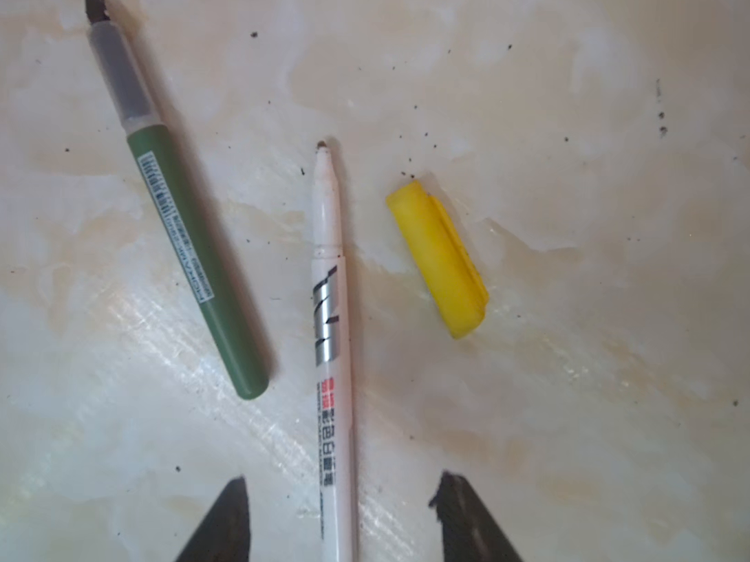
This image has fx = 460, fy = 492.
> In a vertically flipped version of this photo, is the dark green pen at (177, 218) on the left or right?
left
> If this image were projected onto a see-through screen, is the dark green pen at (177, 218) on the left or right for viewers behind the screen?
right
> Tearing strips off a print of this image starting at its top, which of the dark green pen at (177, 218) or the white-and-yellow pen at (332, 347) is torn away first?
the dark green pen
